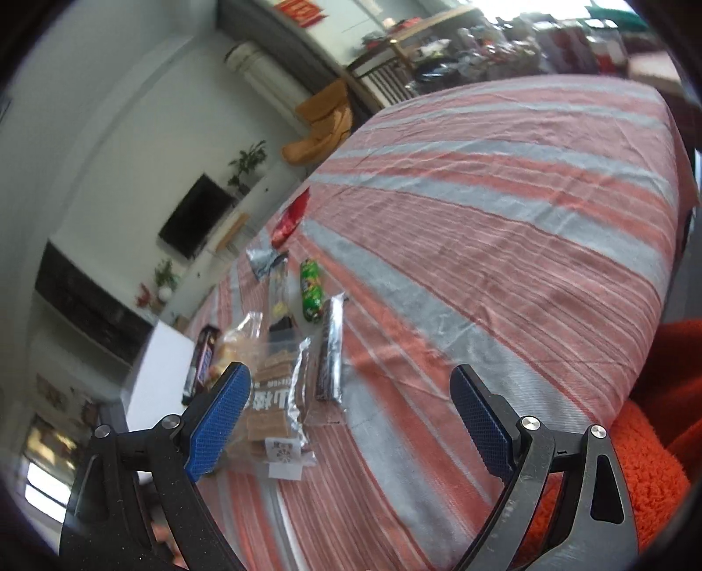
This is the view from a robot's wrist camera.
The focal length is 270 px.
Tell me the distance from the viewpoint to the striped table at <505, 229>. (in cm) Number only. 17.2
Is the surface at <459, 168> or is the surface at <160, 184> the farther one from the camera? surface at <160, 184>
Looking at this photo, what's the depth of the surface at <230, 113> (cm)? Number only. 228.6
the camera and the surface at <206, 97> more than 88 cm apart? yes
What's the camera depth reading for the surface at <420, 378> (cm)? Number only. 15.7
